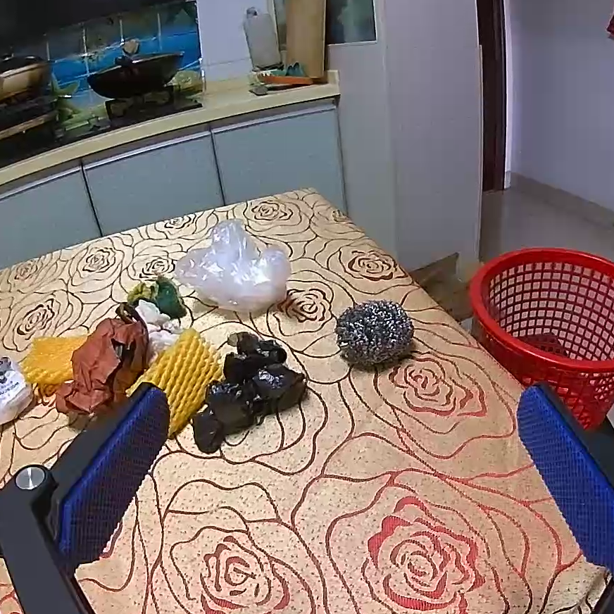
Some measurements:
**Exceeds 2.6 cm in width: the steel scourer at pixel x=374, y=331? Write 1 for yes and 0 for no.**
1

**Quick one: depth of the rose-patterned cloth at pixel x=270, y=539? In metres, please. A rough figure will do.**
0.21 m.

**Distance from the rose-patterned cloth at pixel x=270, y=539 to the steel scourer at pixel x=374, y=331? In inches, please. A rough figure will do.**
6 in

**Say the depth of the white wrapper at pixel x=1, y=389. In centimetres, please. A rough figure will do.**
That's 29 cm.

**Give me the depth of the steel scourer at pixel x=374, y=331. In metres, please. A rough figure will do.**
Somewhere near 0.31 m.

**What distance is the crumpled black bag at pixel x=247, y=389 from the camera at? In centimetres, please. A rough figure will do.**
The depth is 28 cm.

